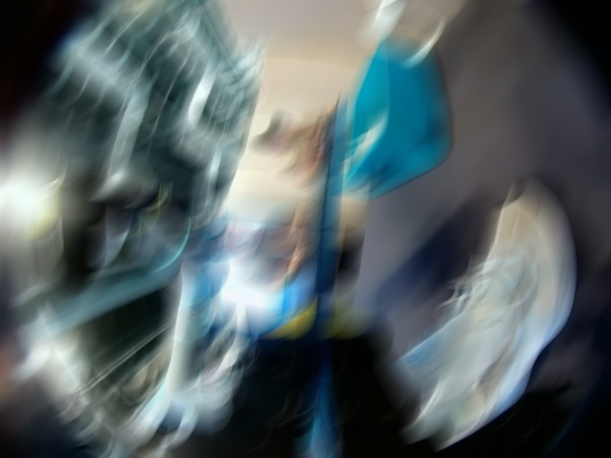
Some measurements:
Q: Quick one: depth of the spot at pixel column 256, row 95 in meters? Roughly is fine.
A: 2.0
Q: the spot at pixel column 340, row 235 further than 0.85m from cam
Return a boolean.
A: true
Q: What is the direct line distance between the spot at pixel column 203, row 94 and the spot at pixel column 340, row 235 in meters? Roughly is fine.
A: 4.7
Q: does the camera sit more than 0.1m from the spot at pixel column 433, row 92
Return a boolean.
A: true
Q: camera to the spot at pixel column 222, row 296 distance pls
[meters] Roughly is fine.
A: 1.7
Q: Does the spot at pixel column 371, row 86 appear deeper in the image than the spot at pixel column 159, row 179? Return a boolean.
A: false
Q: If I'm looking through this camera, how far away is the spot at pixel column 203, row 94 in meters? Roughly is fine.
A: 3.4
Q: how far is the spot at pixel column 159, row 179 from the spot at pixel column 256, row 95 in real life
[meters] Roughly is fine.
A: 3.4
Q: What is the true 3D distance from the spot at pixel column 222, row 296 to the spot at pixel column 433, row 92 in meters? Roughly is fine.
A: 2.1
